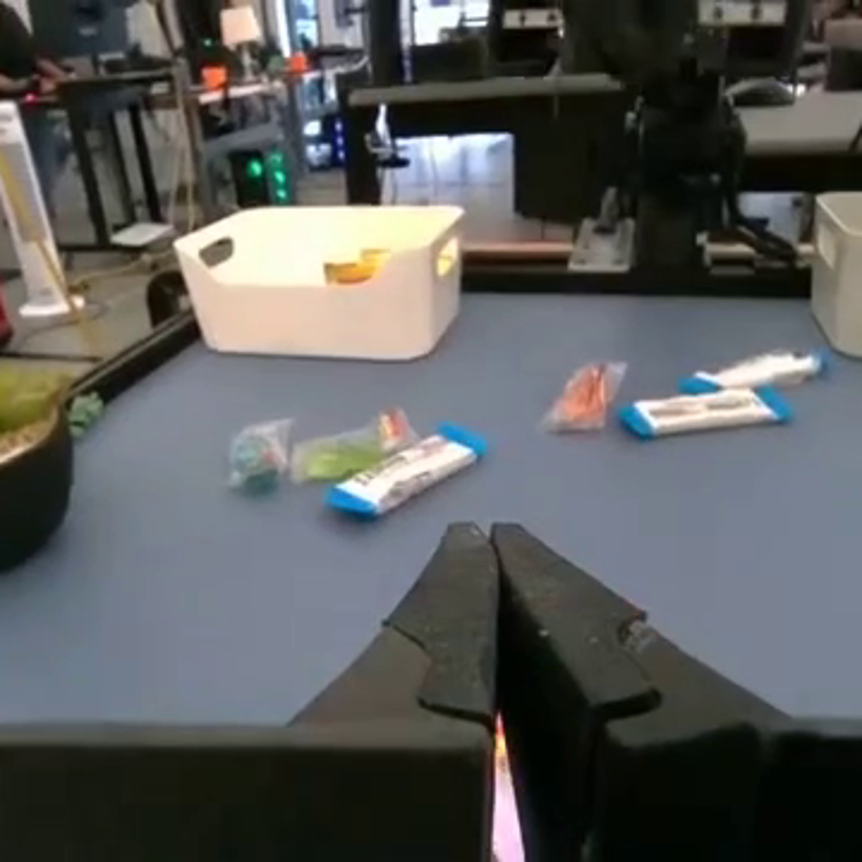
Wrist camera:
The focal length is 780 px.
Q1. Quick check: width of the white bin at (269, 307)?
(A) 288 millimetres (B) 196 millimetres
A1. (B) 196 millimetres

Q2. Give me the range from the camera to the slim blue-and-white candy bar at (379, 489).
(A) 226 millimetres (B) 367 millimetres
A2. (B) 367 millimetres

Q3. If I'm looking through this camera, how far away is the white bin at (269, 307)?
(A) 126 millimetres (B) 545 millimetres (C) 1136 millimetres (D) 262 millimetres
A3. (B) 545 millimetres

